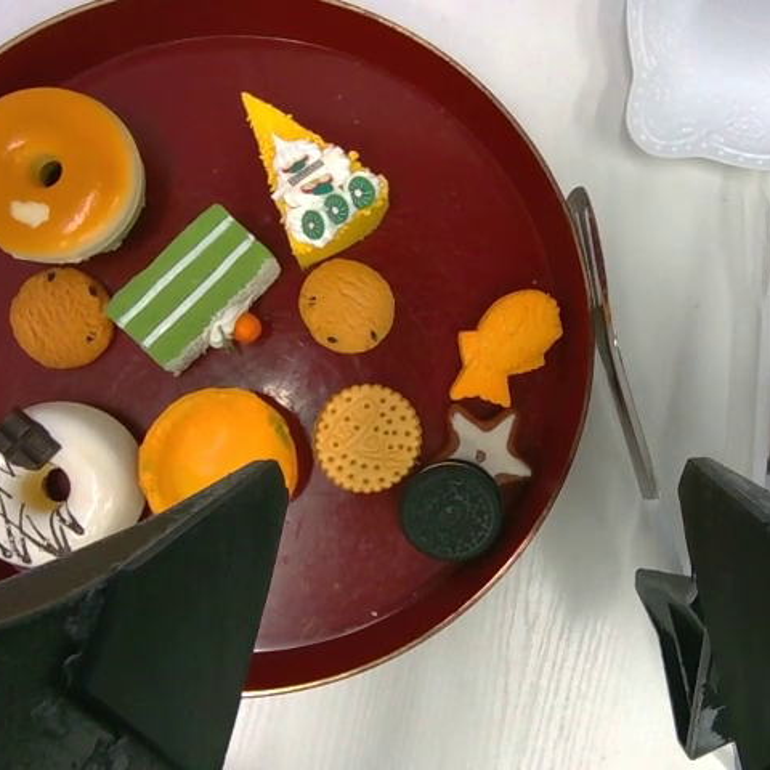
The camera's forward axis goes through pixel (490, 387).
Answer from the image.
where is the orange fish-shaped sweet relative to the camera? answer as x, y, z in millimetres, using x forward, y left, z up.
(309, -9, 21)
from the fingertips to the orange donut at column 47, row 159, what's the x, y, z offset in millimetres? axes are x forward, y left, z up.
(123, 174, 109)
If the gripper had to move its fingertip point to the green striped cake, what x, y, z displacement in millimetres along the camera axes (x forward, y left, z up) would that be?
(131, 111, 65)
